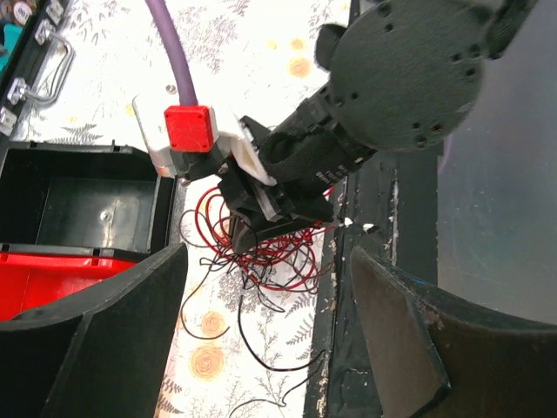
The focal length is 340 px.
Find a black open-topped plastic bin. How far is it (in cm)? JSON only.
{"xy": [96, 200], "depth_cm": 42.4}
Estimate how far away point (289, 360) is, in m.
0.381
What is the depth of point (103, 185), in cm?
42.9
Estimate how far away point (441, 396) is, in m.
0.072
